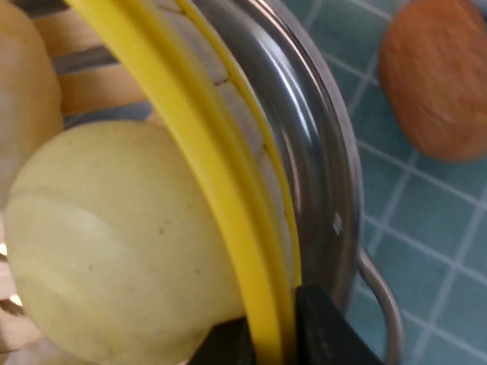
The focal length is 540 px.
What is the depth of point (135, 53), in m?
0.07
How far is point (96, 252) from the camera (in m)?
0.09
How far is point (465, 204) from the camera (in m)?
0.32
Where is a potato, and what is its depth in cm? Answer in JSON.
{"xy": [440, 65], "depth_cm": 27.9}
